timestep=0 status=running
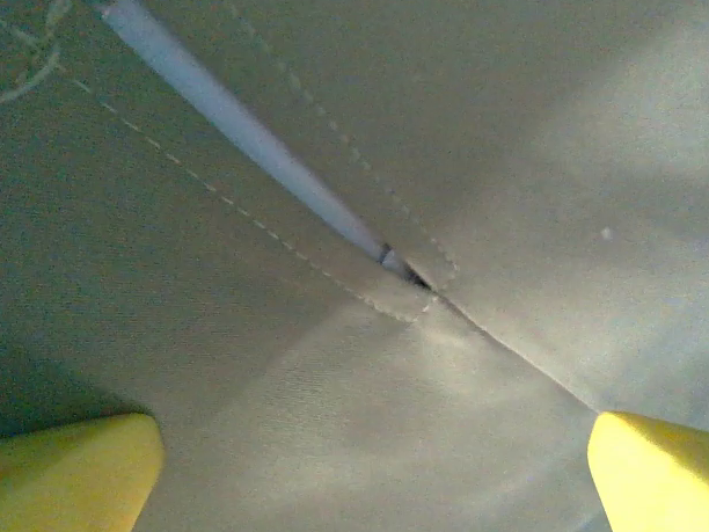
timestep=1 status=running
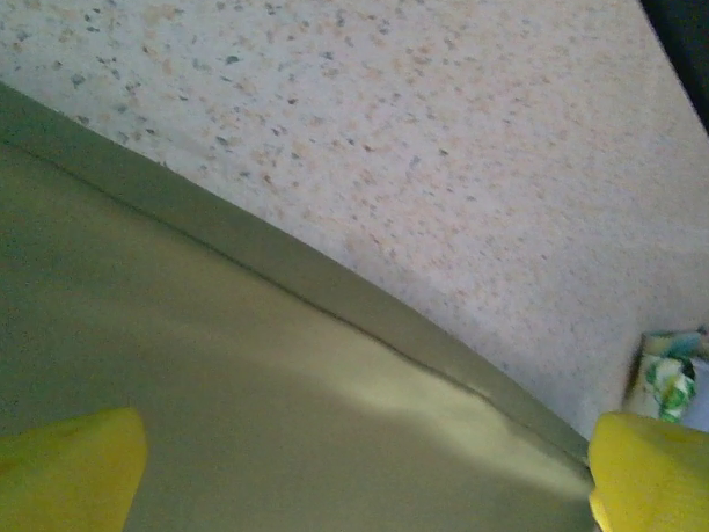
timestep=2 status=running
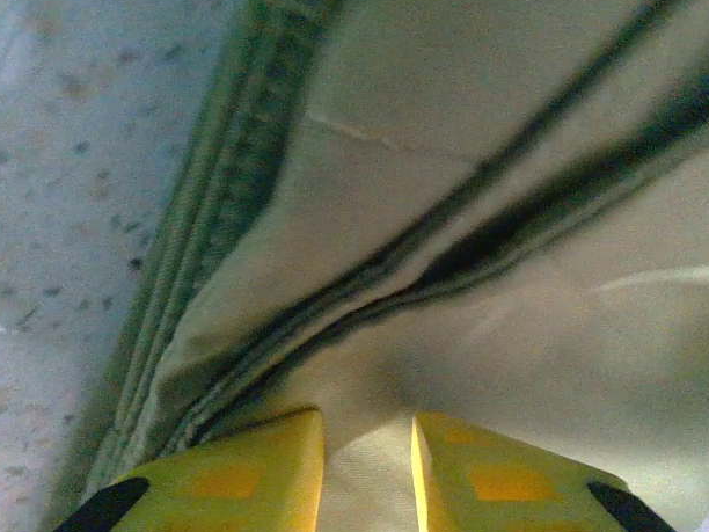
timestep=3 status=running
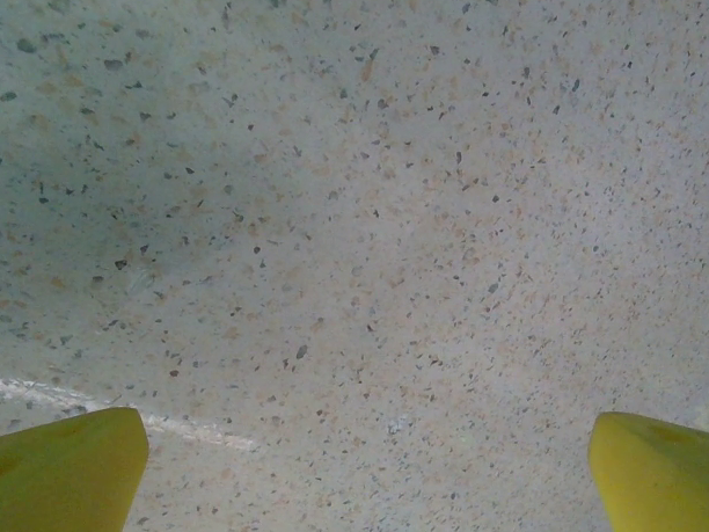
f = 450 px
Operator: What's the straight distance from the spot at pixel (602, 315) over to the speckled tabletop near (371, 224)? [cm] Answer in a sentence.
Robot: The estimated distance from the speckled tabletop near (371, 224) to the spot at pixel (602, 315) is 15.6 cm.
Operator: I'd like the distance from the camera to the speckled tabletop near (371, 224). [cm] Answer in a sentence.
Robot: The camera sees the speckled tabletop near (371, 224) at a depth of 15.0 cm.
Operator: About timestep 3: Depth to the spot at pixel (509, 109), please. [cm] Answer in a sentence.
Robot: The distance between the camera and the spot at pixel (509, 109) comes out to 15.8 cm.
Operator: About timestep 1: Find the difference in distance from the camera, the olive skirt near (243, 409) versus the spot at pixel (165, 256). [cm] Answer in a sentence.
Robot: The depth offset of the olive skirt near (243, 409) relative to the spot at pixel (165, 256) is 2.5 cm.
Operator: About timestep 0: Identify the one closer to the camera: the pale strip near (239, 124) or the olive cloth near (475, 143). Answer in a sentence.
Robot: Between the pale strip near (239, 124) and the olive cloth near (475, 143), the one that comes first in depth is the pale strip.
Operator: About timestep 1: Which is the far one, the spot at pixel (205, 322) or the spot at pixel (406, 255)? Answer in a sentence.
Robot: In terms of distance to the camera, between the spot at pixel (205, 322) and the spot at pixel (406, 255) the larger belongs to the spot at pixel (406, 255).
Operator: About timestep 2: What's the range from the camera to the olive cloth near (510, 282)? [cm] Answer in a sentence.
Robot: The distance between the camera and the olive cloth near (510, 282) comes out to 9.1 cm.
